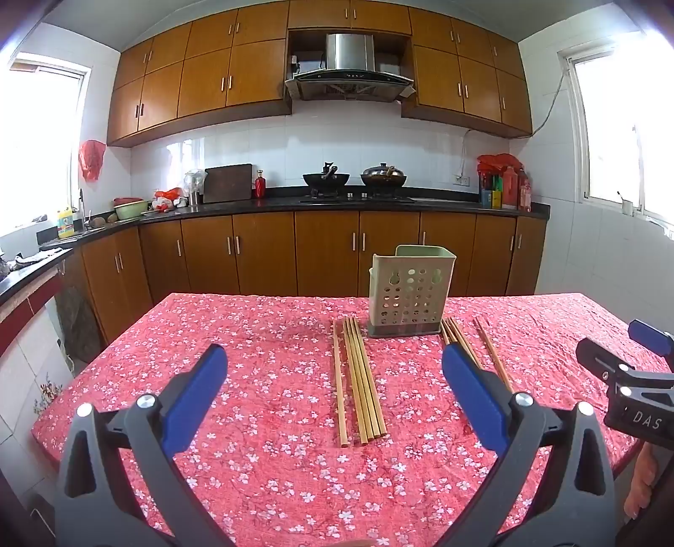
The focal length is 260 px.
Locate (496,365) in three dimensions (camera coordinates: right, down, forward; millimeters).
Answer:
(244, 138, 323)

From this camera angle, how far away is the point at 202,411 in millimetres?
81

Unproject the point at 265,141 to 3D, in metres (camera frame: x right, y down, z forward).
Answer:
(-0.558, -1.053, 1.793)

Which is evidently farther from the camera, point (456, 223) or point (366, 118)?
point (366, 118)

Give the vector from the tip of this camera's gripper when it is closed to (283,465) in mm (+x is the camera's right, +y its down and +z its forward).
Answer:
(-50, 148, 64)

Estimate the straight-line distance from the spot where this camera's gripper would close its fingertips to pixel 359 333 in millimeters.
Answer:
306

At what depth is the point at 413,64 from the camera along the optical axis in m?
1.324

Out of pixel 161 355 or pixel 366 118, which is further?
pixel 366 118

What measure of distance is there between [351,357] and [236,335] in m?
0.201

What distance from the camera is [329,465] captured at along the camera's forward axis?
0.198 m

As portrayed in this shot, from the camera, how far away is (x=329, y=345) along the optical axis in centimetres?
39.9

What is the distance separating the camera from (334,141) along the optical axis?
182.3cm

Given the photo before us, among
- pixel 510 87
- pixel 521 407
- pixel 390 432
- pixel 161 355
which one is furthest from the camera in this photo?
pixel 510 87

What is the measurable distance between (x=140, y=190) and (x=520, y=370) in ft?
9.101

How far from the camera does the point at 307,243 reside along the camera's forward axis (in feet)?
4.949

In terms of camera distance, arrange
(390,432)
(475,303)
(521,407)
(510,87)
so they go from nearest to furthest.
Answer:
(521,407)
(390,432)
(475,303)
(510,87)

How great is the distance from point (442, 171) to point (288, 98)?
4.429 ft

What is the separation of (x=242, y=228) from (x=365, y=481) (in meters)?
1.474

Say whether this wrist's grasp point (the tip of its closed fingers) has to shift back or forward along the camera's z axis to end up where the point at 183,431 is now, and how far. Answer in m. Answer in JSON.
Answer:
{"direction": "back", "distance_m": 0.066}

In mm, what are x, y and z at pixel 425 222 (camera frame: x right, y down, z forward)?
(546, -319, 1502)

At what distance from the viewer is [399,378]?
319 millimetres

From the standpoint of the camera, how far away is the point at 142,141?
1.587m

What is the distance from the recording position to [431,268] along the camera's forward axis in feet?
1.238

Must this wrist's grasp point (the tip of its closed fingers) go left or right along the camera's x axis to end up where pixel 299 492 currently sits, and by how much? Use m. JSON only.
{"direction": "left", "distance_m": 0.032}

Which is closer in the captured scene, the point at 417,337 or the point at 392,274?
the point at 392,274

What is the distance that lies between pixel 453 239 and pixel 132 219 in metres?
2.251

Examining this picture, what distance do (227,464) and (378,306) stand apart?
1.008 ft
